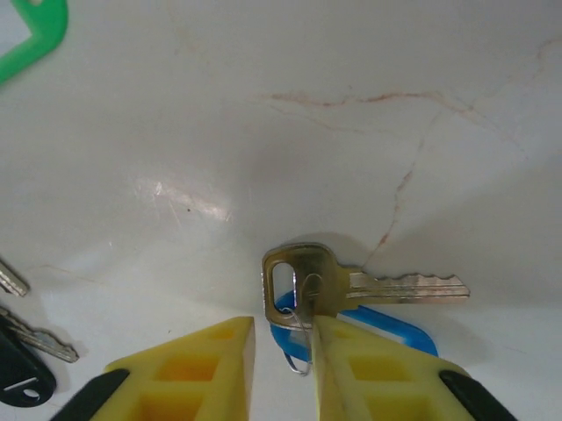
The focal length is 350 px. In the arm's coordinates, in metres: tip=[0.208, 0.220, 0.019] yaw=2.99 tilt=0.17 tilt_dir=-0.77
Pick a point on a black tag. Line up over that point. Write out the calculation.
Black tag: at (17, 380)
Spot straight below the gripper: (286, 321)
Offset right in the image ~ -0.098 m
Offset up in the image ~ -0.038 m
Image right, in the arm's axes = (cos(yaw), sin(yaw)) = (cos(2.99), sin(2.99)) = (-0.989, 0.151)
Image up, in the arm's axes = (-sin(yaw), cos(yaw)) = (-0.151, -0.989)
Move = offset right * image right + offset up * image up = -0.098 * (-0.989, 0.151) + (-0.038) * (-0.151, -0.989) = (0.103, 0.023) m
Goal = tip + move = (0.208, 0.220) + (0.103, 0.023) = (0.311, 0.243) m
Length of the move = sqrt(0.103**2 + 0.023**2) = 0.106 m
Already lined up (within 0.02 m)? 0.106 >= 0.02, so no
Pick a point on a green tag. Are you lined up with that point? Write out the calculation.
Green tag: at (32, 26)
Spot straight below the gripper: (286, 321)
Offset right in the image ~ -0.060 m
Offset up in the image ~ 0.076 m
Image right, in the arm's axes = (cos(yaw), sin(yaw)) = (cos(2.99), sin(2.99)) = (-0.989, 0.151)
Image up, in the arm's axes = (-sin(yaw), cos(yaw)) = (-0.151, -0.989)
Move = offset right * image right + offset up * image up = -0.060 * (-0.989, 0.151) + 0.076 * (-0.151, -0.989) = (0.048, -0.084) m
Goal = tip + move = (0.208, 0.220) + (0.048, -0.084) = (0.256, 0.136) m
Length of the move = sqrt(0.048**2 + (-0.084)**2) = 0.097 m
Lined up (within 0.02 m)? 0.097 >= 0.02, so no
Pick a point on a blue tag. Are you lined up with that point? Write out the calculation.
Blue tag: at (391, 326)
Spot straight below the gripper: (286, 321)
Offset right in the image ~ 0.029 m
Offset up in the image ~ 0.000 m
Image right, in the arm's axes = (cos(yaw), sin(yaw)) = (cos(2.99), sin(2.99)) = (-0.989, 0.151)
Image up, in the arm's axes = (-sin(yaw), cos(yaw)) = (-0.151, -0.989)
Move = offset right * image right + offset up * image up = 0.029 * (-0.989, 0.151) + 0.000 * (-0.151, -0.989) = (-0.029, 0.004) m
Goal = tip + move = (0.208, 0.220) + (-0.029, 0.004) = (0.179, 0.224) m
Length of the move = sqrt((-0.029)**2 + 0.004**2) = 0.029 m
Lined up (within 0.02 m)? 0.029 >= 0.02, so no
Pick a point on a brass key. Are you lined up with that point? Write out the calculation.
Brass key: at (351, 285)
Spot straight below the gripper: (286, 321)
Offset right in the image ~ 0.017 m
Offset up in the image ~ 0.013 m
Image right, in the arm's axes = (cos(yaw), sin(yaw)) = (cos(2.99), sin(2.99)) = (-0.989, 0.151)
Image up, in the arm's axes = (-sin(yaw), cos(yaw)) = (-0.151, -0.989)
Move = offset right * image right + offset up * image up = 0.017 * (-0.989, 0.151) + 0.013 * (-0.151, -0.989) = (-0.019, -0.010) m
Goal = tip + move = (0.208, 0.220) + (-0.019, -0.010) = (0.189, 0.210) m
Length of the move = sqrt((-0.019)**2 + (-0.010)**2) = 0.021 m
Lined up (within 0.02 m)? 0.021 >= 0.02, so no
